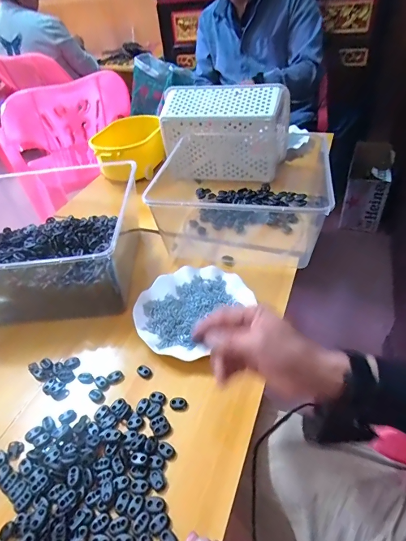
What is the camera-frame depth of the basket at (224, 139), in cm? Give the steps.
Edges: (160, 131), (288, 131)
Real size across the line of sight ≈ 30.8 cm
Size in the image = 288 - 160 = 128 px
Focal length ≈ 340 px
Depth = focal length * real size / size in the image = 340 * 30.8 / 128 = 81.8 cm
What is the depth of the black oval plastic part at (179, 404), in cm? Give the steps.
Edges: (169, 404), (188, 404)
Real size across the line of sight ≈ 2.4 cm
Size in the image = 188 - 169 = 19 px
Depth = focal length * real size / size in the image = 340 * 2.4 / 19 = 42.9 cm
